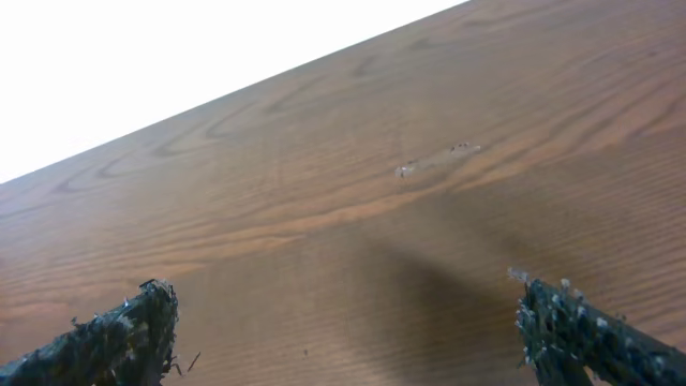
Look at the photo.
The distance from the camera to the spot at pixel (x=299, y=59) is 56.1cm.
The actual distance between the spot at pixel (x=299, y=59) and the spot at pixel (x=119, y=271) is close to 39.4cm.
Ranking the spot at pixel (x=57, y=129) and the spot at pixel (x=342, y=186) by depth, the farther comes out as the spot at pixel (x=57, y=129).
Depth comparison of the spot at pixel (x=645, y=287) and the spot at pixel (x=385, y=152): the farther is the spot at pixel (x=385, y=152).
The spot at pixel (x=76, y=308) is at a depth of 37.2cm.
